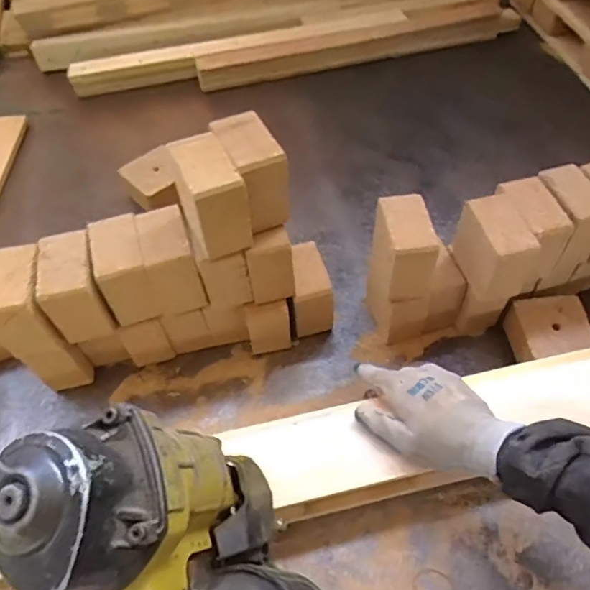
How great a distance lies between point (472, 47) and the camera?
1.153m

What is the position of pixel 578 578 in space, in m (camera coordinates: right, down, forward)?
(0.294, 0.295, 0.512)

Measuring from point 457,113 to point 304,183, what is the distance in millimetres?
337

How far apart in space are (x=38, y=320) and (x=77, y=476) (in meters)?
0.328

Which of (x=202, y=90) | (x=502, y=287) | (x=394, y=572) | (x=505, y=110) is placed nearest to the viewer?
(x=394, y=572)

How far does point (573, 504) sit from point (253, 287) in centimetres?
38.5

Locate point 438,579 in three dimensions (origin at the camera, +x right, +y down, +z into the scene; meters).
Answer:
(0.148, 0.295, 0.519)

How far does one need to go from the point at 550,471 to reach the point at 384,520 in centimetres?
21.6

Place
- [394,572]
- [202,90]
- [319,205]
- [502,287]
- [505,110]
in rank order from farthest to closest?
[202,90] → [505,110] → [319,205] → [502,287] → [394,572]

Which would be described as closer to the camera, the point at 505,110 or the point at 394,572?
the point at 394,572

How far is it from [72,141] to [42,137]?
0.061 meters

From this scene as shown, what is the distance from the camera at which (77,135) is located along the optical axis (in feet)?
3.232

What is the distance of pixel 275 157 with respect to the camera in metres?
0.506

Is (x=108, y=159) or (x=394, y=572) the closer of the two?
(x=394, y=572)

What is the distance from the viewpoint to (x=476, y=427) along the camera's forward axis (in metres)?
0.489

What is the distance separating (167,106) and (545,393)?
0.843 m

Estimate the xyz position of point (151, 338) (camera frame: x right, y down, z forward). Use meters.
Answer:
(-0.174, 0.053, 0.647)

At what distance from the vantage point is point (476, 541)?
0.538 m

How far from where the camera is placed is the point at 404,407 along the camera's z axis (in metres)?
0.518

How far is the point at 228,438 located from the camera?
0.545 meters

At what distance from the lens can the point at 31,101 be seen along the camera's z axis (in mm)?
1053

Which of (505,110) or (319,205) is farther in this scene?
(505,110)

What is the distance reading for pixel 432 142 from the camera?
985mm
